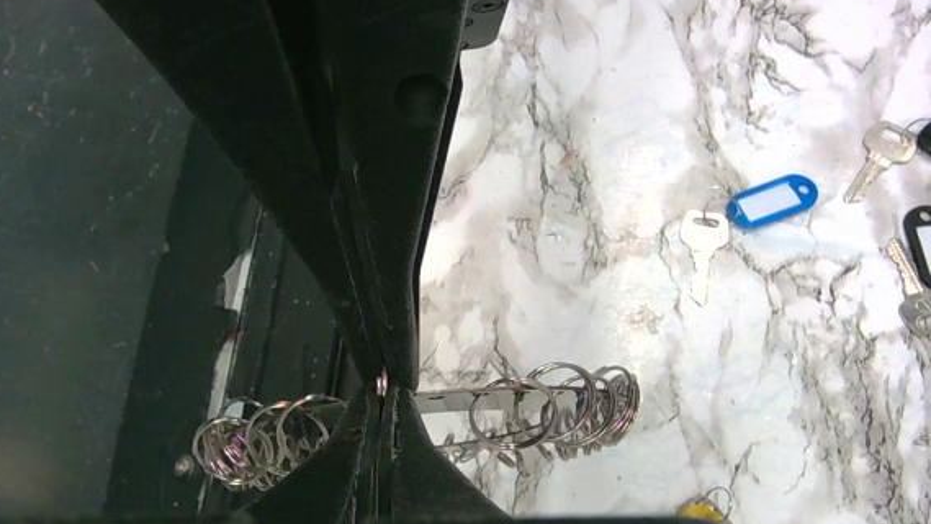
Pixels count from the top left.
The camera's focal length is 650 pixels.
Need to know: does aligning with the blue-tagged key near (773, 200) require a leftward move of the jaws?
No.
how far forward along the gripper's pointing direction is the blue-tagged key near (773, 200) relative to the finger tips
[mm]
192 mm.
